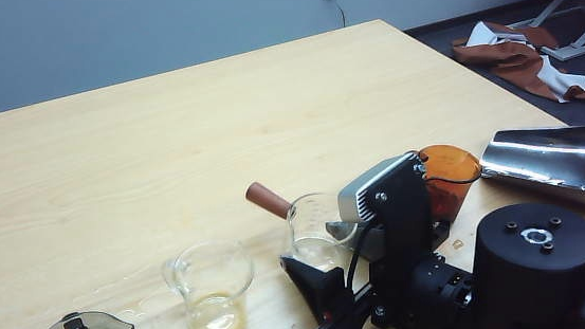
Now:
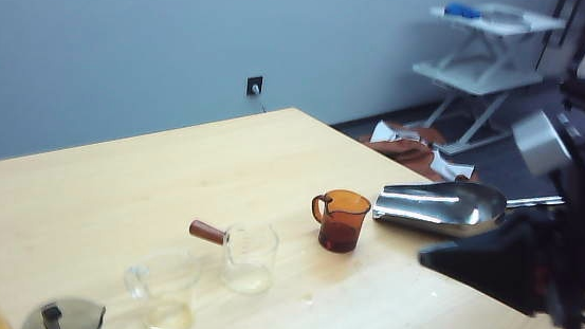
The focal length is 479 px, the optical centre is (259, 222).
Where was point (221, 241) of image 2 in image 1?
[285, 215]
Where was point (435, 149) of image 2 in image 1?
[544, 54]
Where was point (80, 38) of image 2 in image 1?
out of view
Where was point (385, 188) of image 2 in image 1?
[497, 135]
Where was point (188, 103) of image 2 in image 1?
[256, 9]
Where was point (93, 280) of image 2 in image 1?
[133, 265]
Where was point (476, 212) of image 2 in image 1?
out of view
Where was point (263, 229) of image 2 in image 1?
[337, 193]
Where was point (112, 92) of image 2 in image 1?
[174, 1]
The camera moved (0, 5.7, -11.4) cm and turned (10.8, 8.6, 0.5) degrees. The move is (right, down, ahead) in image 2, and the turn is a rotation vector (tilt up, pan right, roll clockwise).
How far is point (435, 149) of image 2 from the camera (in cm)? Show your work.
In image 1: (544, 54)
Lens distortion: small
Without the rotation = (544, 54) rotated by (-10.8, -8.6, -0.5) degrees = (443, 156)
Parallax in x = 443 - 435 = 8 px, too small to triangulate
Estimated depth ~ 254.8 cm
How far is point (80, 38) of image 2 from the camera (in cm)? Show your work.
In image 1: out of view, so can't triangulate
Estimated depth ~ 174.5 cm
